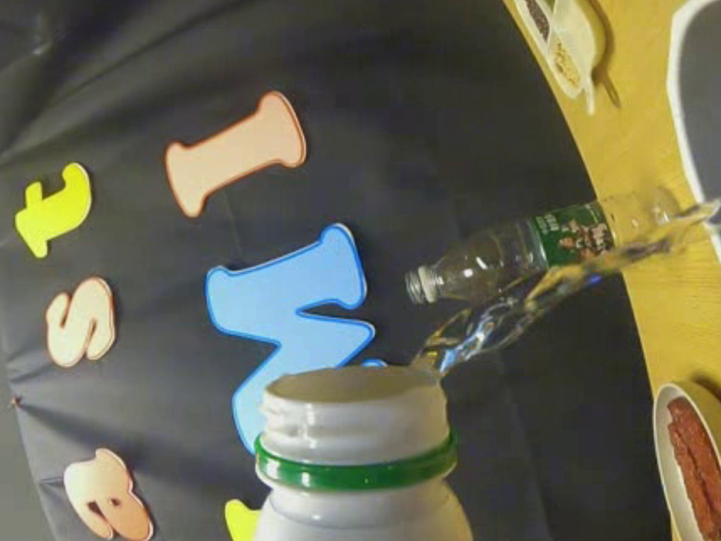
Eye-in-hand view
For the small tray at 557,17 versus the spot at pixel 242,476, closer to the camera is the small tray at 557,17.
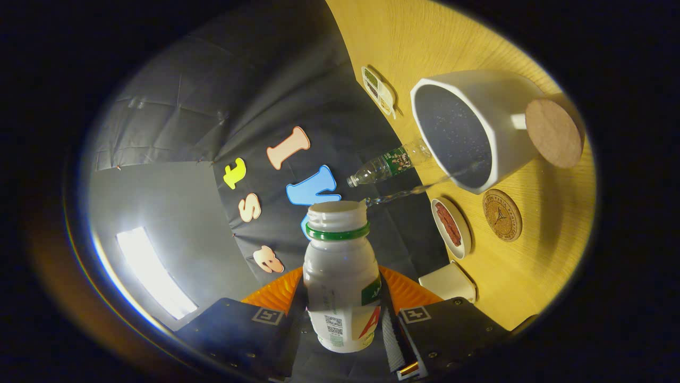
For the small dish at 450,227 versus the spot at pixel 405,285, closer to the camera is the spot at pixel 405,285.
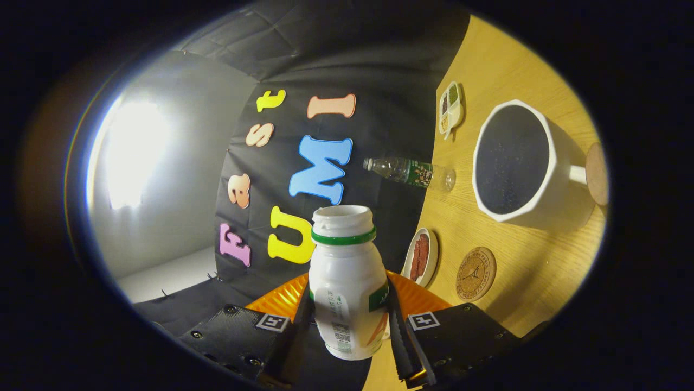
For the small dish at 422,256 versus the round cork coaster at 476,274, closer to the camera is the round cork coaster.
